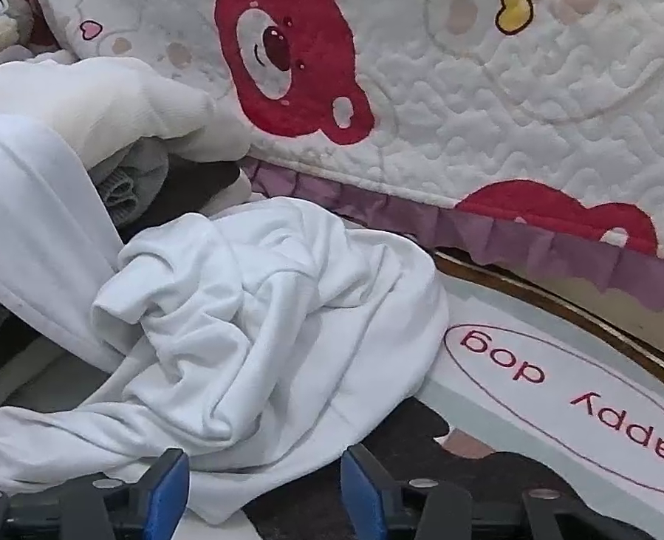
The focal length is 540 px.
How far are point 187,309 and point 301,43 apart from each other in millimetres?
380

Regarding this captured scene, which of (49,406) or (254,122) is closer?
(49,406)

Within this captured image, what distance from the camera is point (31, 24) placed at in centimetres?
84.5

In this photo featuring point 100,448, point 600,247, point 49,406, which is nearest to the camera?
point 100,448

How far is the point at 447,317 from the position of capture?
45.1 cm

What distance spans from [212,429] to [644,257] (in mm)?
380

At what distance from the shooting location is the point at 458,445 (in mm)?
354

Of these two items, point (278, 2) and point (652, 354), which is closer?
point (652, 354)

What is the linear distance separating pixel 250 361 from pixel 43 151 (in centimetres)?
20.7

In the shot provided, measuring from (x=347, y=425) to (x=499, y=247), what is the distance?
0.832 ft

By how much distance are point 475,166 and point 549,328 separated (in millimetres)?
169

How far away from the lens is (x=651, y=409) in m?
0.371

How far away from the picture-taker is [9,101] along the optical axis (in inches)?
15.12

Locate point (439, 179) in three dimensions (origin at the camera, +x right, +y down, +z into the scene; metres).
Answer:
(0.108, -0.090, 0.544)

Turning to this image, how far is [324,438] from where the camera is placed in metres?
0.356

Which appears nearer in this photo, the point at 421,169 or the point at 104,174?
the point at 104,174

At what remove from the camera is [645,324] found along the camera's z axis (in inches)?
17.51

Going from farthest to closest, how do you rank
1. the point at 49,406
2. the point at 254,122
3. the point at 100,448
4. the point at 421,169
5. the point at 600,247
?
the point at 254,122
the point at 421,169
the point at 600,247
the point at 49,406
the point at 100,448

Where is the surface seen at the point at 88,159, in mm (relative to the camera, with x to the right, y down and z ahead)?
(-186, -90, 400)

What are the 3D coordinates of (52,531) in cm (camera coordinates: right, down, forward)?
(-4.5, 4.2, 7.5)

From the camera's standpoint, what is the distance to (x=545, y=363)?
411 mm

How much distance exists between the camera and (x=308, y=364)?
1.249 feet

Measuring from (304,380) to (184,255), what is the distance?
0.384 ft
